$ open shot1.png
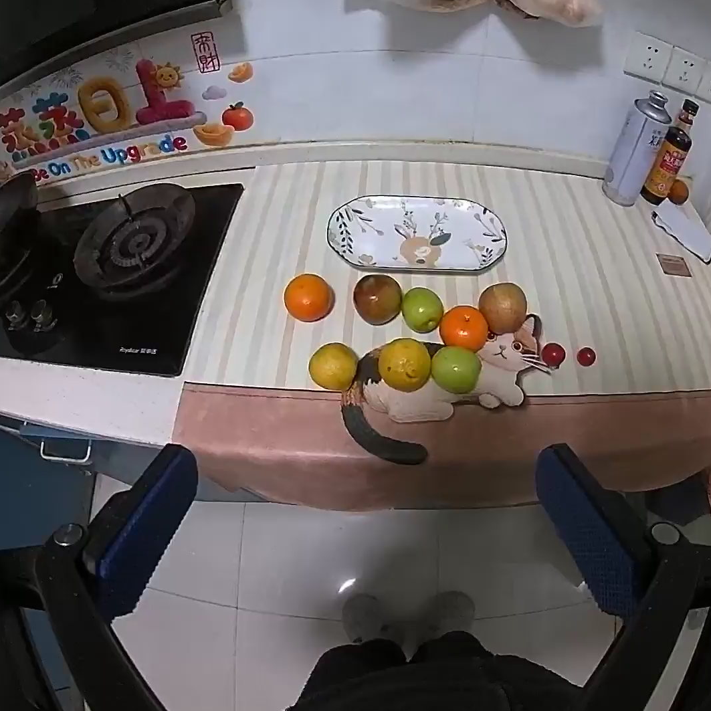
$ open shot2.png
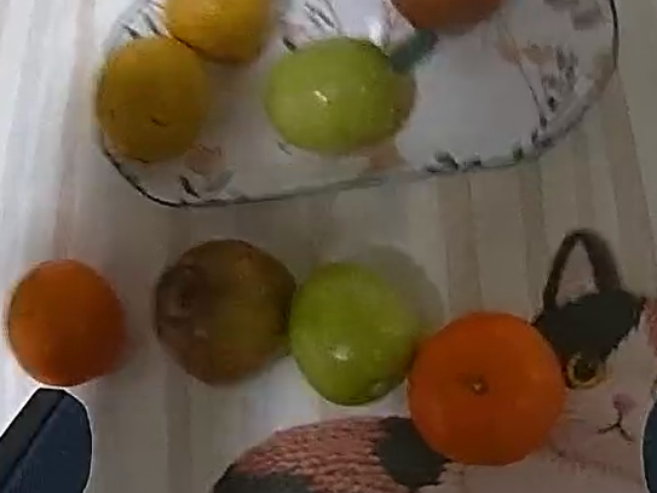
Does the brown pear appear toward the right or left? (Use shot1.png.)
Right
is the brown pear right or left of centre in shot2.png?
Left
